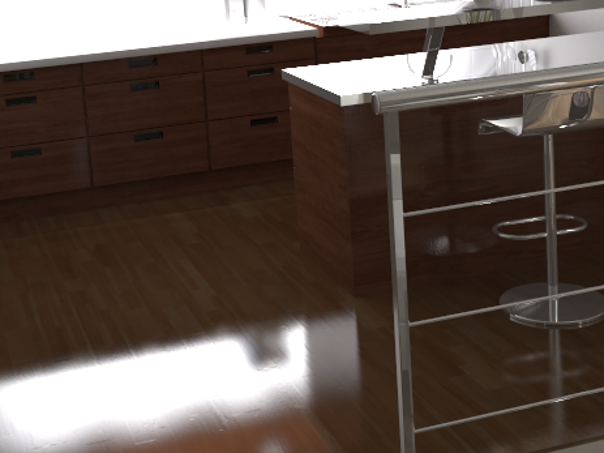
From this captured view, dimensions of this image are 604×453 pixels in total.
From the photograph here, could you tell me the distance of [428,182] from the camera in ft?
14.6

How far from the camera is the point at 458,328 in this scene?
4153 millimetres

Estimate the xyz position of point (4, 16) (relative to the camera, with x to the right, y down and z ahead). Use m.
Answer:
(-1.59, -1.11, 5.98)

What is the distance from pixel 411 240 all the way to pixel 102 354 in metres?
1.25

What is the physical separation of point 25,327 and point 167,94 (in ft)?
5.76

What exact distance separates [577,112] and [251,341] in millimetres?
1380

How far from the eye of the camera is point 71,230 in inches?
216

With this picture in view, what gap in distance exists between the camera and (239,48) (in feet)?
19.1

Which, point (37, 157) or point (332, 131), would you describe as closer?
point (332, 131)

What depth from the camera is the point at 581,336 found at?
13.3 ft

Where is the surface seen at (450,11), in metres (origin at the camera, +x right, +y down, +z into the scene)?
(0.56, -0.80, 4.21)

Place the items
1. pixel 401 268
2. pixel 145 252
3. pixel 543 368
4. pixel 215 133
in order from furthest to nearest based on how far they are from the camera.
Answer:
1. pixel 215 133
2. pixel 145 252
3. pixel 543 368
4. pixel 401 268

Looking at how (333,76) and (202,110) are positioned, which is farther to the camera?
(202,110)

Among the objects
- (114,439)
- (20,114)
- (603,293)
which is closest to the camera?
(114,439)

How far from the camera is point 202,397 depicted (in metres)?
3.74

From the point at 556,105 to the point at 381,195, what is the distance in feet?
2.72

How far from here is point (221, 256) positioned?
16.5 ft

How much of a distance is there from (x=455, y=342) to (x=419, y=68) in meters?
1.06

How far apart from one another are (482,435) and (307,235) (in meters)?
1.65

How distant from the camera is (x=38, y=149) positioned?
18.4ft

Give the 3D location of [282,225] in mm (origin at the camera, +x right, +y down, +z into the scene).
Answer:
(-92, -12, 5390)

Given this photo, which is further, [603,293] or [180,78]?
[180,78]

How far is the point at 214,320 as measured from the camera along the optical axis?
434 centimetres
